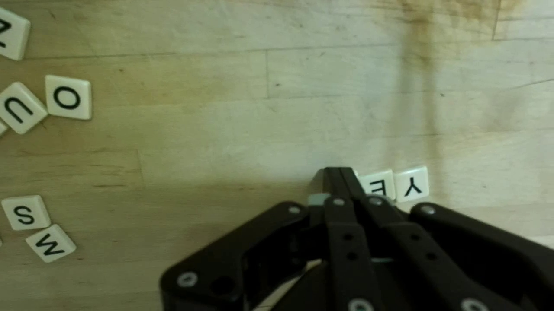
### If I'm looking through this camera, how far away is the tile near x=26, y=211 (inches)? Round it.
It's 7 in away.

